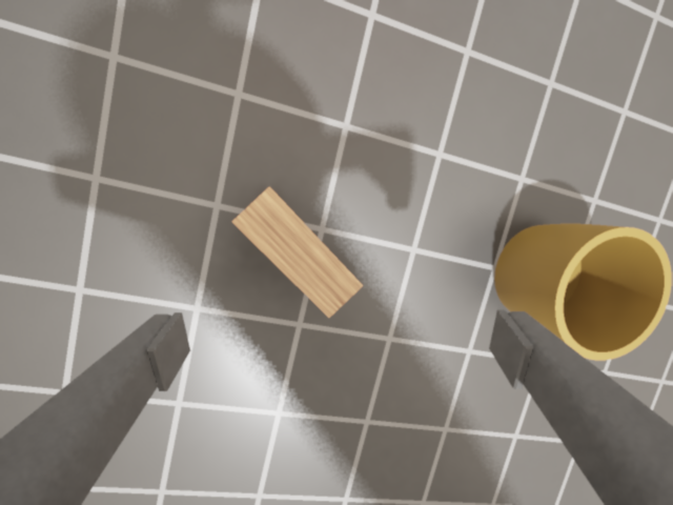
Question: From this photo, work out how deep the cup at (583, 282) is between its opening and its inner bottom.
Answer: 4.3 cm

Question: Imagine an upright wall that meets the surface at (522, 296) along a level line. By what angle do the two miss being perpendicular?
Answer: 86°

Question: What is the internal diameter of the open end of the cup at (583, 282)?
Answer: 5.6 cm

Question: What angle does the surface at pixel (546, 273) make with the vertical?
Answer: 1°

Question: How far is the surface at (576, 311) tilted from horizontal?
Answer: 84°

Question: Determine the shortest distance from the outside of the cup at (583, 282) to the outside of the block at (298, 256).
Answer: 8.1 cm

